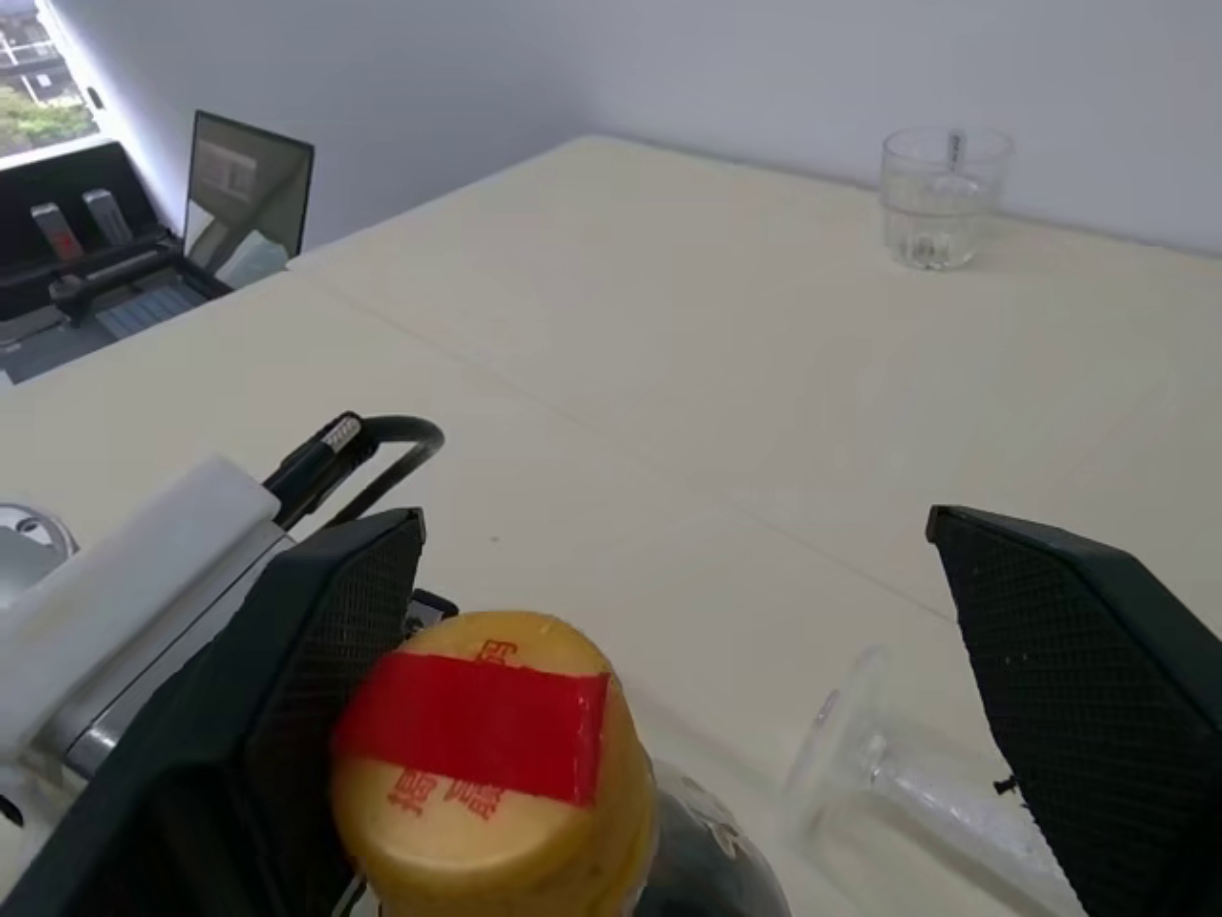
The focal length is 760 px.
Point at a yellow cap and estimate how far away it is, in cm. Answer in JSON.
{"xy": [443, 845], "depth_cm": 6.5}
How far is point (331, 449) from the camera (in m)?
0.16
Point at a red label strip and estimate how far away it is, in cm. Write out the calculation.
Pixel: (506, 726)
Edges: (347, 712), (599, 741)
Size in pixels = sqrt((599 - 347)^2 + (741 - 712)^2) = 254 px
Physical size ≈ 2.4 cm
Depth = focal length * physical size / size in pixels = 760 * 2.4 / 254 = 7.2 cm
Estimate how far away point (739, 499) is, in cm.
37.1
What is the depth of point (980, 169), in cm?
48.9
